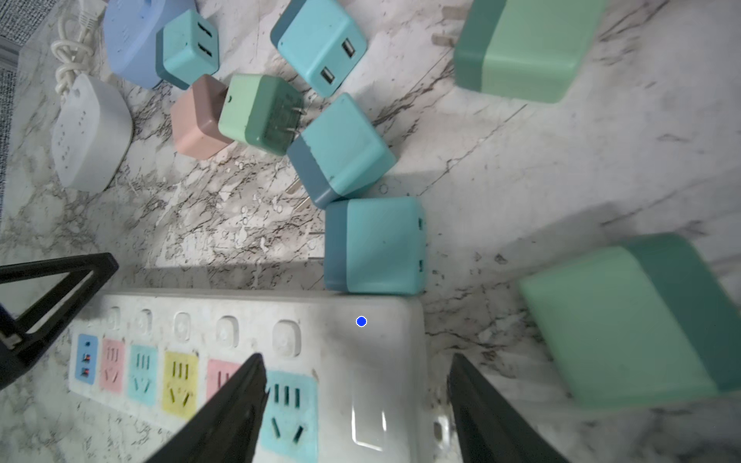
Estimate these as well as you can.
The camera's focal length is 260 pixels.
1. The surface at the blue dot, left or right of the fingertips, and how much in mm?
The side offset from the fingertips to the surface at the blue dot works out to 2 mm to the right.
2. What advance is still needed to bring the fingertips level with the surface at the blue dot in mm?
The forward distance from the fingertips along the gripper's pointing direction to the surface at the blue dot is 15 mm.
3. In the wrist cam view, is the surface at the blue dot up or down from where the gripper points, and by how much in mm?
From the hand camera's perspective, the surface at the blue dot is offset from the gripper centerline by 7 mm up.
